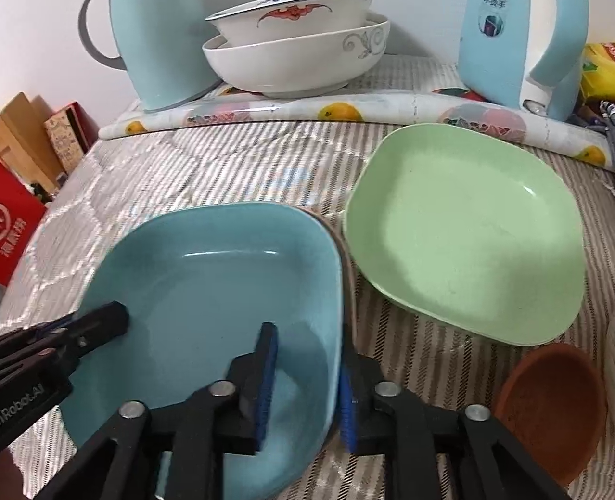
Checking the surface at 411,161 against the surface at 496,469, the one with less depth is the surface at 496,469.
Measured from the camera, the surface at 356,47 is 20 cm away.
In camera coordinates, the surface at 173,267 has a depth of 17 cm.
The camera depth at the surface at 248,271 is 16 cm.
From the lens, the surface at 108,81 is about 44 cm away.
